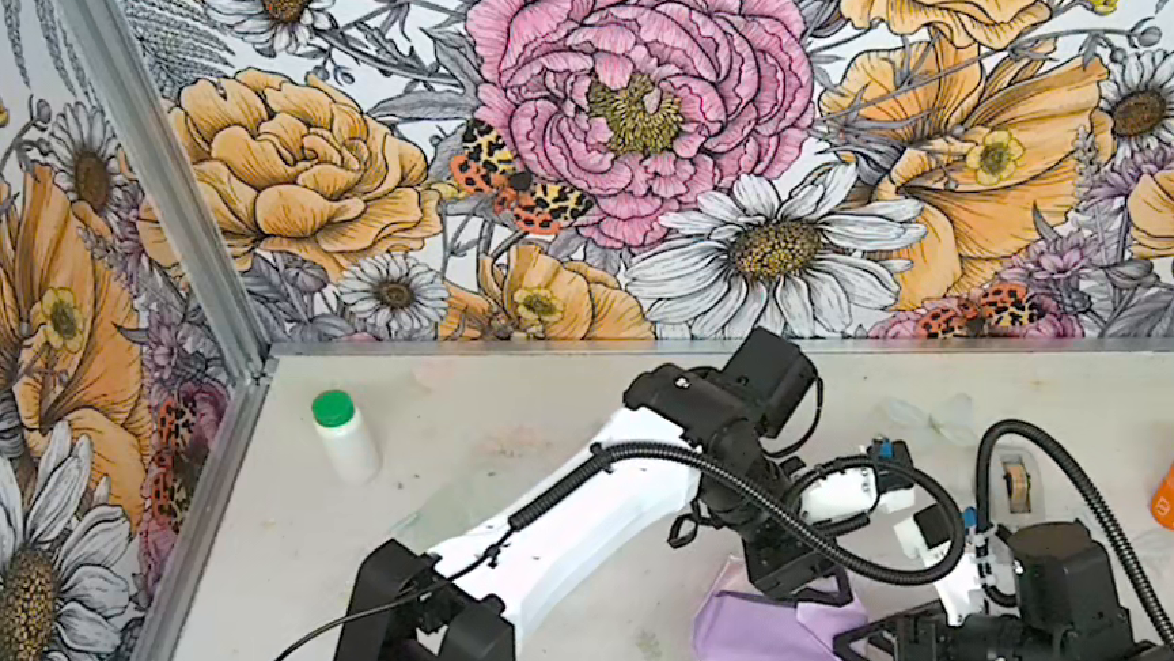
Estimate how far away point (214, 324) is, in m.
1.207
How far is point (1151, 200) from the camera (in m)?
1.144
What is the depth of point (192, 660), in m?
0.979
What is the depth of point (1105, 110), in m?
1.058
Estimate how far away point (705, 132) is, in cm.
106.8
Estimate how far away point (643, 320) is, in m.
1.266
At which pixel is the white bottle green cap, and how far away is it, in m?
(341, 429), 1.055 m
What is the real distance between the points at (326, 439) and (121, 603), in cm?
25.3
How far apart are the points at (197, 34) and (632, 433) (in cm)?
67.5
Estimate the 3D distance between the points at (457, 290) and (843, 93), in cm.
50.6
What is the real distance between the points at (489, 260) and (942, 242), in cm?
51.9
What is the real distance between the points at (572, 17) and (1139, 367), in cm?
77.6
